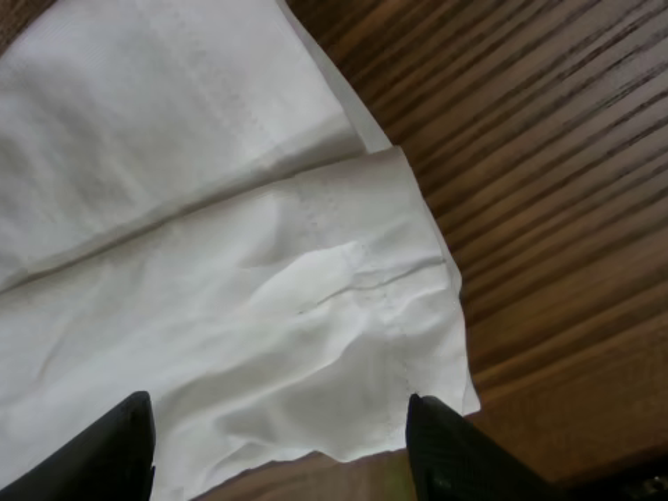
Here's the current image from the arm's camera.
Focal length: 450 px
Seen from the camera, which is farther off, point column 575, row 359 or point column 626, row 31?
=> Point column 575, row 359.
Seen from the camera, which is farther off, point column 454, row 61 or point column 452, row 194?
=> Point column 452, row 194.
Seen from the camera, which is farther off, point column 387, row 220 or point column 302, row 22?
=> Point column 387, row 220.
